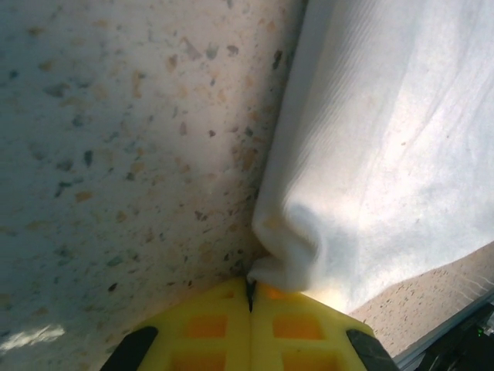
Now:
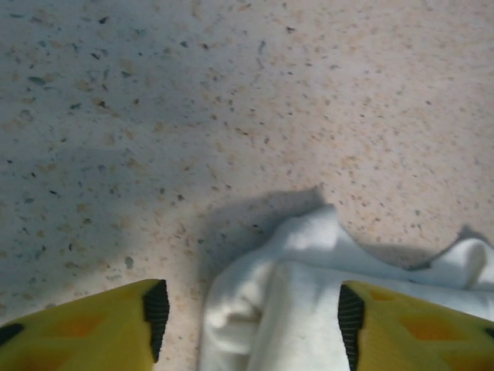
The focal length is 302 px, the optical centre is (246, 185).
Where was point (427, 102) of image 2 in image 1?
out of view
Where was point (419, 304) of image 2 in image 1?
on the gripper
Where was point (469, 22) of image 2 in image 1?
out of view
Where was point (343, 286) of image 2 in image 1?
on the gripper
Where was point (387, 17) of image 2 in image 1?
out of view
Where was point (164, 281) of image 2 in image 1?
on the gripper
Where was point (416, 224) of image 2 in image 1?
out of view
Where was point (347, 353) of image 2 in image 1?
on the gripper
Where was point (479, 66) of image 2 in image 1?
out of view
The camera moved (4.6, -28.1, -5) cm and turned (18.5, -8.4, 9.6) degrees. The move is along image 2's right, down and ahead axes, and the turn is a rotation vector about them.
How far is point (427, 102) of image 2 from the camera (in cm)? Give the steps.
Same point in image 1: out of view, so can't triangulate
Estimated depth ~ 18.8 cm
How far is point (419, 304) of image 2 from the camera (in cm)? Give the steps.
Same point in image 1: it moves with the camera, so can't triangulate
Estimated depth ~ 7.2 cm
